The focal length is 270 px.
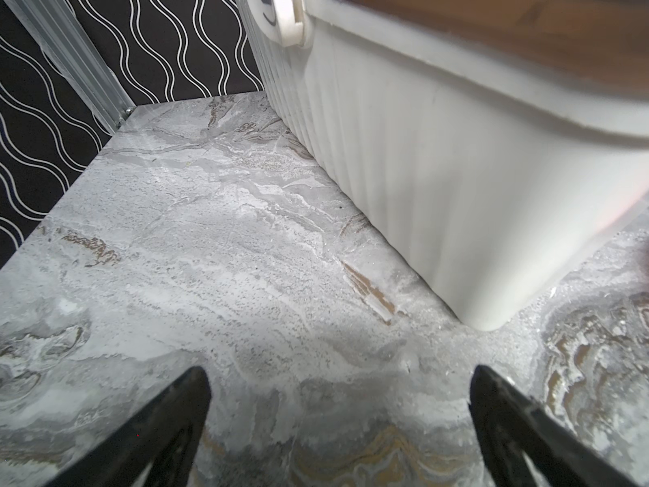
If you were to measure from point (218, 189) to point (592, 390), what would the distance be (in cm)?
27.8

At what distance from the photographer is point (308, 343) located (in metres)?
0.158

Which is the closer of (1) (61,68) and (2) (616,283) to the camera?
(2) (616,283)

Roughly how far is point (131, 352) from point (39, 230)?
16.7 cm

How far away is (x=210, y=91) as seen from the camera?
1.300 ft

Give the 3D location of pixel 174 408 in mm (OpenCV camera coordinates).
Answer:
(-42, 43, 81)

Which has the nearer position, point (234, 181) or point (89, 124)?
point (234, 181)

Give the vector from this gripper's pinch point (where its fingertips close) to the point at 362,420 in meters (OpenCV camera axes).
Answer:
(0.012, 0.033, 0.035)

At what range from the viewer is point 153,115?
1.169 feet

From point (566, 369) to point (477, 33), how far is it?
15.2cm

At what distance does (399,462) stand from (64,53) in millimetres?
506

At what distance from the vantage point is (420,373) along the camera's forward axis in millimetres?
140

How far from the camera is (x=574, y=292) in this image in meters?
0.151

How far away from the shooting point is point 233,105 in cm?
34.3

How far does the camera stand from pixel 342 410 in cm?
13.6

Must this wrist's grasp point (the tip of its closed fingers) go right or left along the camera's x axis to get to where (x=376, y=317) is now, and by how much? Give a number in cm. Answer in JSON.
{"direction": "right", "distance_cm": 2.5}

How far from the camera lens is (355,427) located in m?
0.131

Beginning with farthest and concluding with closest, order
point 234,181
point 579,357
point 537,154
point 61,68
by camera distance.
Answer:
point 61,68
point 234,181
point 579,357
point 537,154

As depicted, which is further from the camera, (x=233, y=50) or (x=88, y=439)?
(x=233, y=50)

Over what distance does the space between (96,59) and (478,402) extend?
0.522 meters

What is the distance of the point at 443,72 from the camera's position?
7.5 cm

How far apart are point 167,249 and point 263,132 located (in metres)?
0.152

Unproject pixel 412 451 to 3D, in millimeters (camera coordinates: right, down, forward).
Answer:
(40, 86, 123)

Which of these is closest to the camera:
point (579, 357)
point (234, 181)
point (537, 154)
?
point (537, 154)

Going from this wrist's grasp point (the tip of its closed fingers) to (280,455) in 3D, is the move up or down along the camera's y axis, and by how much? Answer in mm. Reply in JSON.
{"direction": "down", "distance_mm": 44}

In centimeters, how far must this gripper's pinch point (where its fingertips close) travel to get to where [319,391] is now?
5.2

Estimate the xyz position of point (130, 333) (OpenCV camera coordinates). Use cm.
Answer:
(-11.8, 5.1, 17.7)
